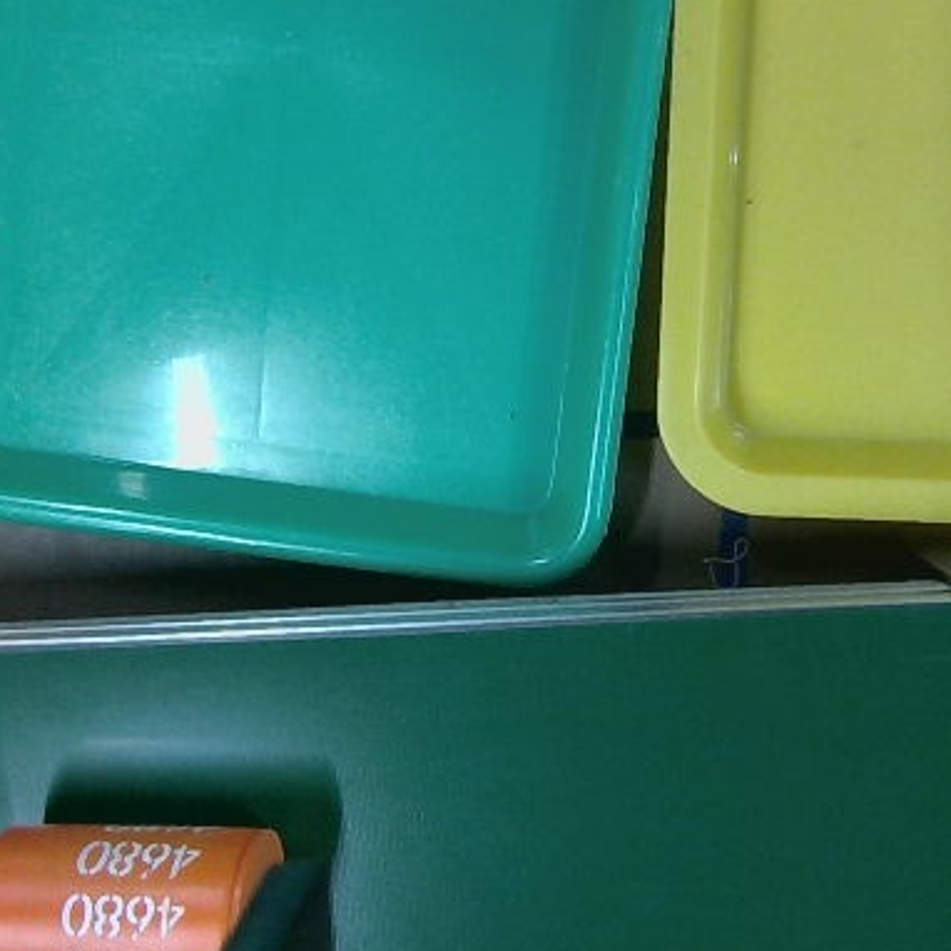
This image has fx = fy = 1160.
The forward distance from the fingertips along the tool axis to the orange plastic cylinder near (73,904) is 6.4 in.
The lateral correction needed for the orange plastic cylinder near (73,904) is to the left.
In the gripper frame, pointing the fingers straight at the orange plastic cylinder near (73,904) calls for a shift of 6.3 in left and 3.4 in down.
